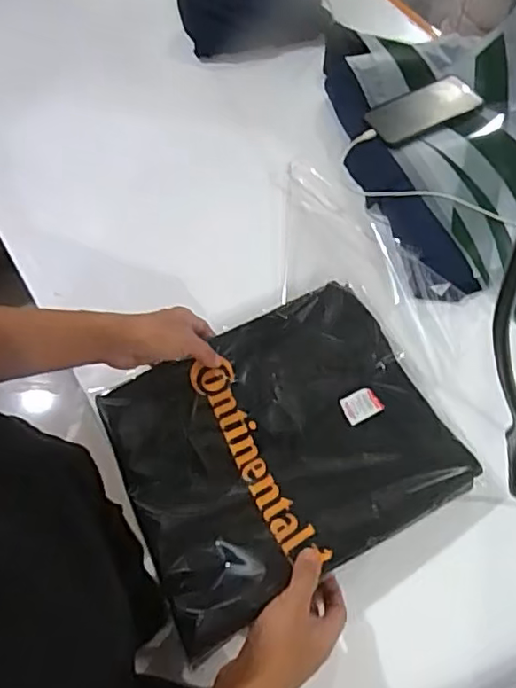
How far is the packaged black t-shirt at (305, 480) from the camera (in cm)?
62.7
